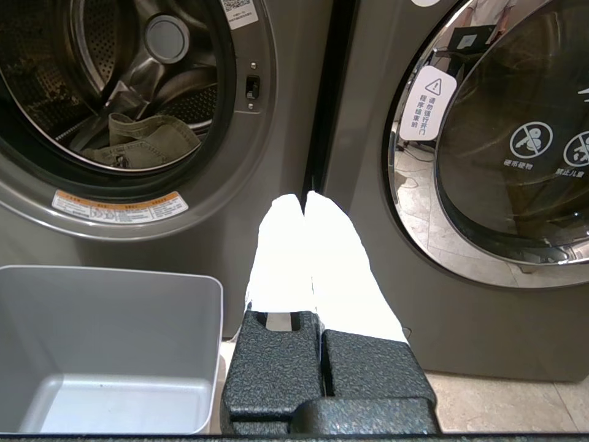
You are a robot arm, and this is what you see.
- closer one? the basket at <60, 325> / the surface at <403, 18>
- the surface at <403, 18>
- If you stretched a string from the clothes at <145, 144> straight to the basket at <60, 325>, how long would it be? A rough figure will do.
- about 38 centimeters
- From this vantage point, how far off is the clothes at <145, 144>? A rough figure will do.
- about 79 centimeters
